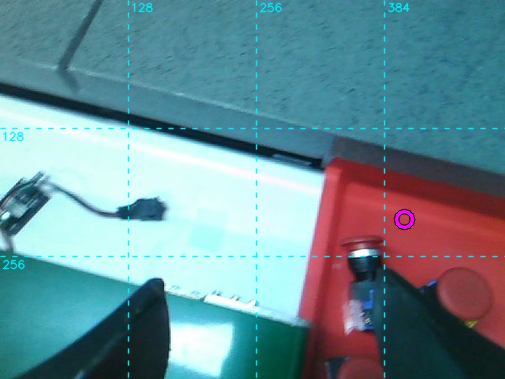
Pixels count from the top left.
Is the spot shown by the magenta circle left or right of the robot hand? right
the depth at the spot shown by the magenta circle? about 397 millimetres
